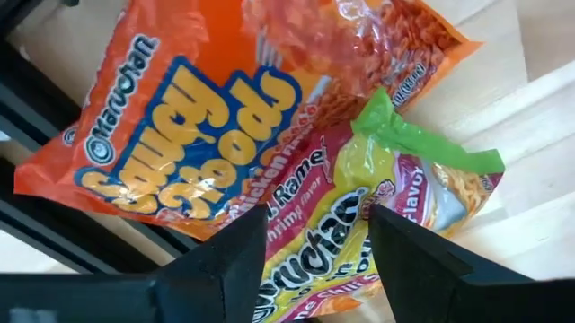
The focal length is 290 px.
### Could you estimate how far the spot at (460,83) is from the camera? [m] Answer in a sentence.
The spot at (460,83) sits about 0.139m away.

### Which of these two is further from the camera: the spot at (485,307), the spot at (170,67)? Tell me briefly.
Looks like the spot at (170,67).

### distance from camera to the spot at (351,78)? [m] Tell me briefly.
0.106m, roughly.

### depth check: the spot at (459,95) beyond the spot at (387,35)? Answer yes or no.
yes

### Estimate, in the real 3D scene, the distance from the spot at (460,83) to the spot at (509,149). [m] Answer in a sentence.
My estimate is 0.057m.

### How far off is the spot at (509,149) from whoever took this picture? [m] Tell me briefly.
About 0.163m.

